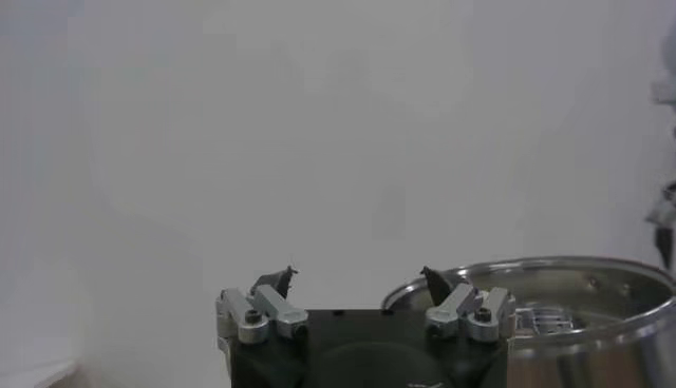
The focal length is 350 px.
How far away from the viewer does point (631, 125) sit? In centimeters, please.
78.2 centimeters
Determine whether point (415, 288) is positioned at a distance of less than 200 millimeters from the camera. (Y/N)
N
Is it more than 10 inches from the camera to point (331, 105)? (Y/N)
Y
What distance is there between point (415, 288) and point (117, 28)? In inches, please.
28.7 inches
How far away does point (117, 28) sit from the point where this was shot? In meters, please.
0.671 meters
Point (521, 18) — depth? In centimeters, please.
75.0 centimeters
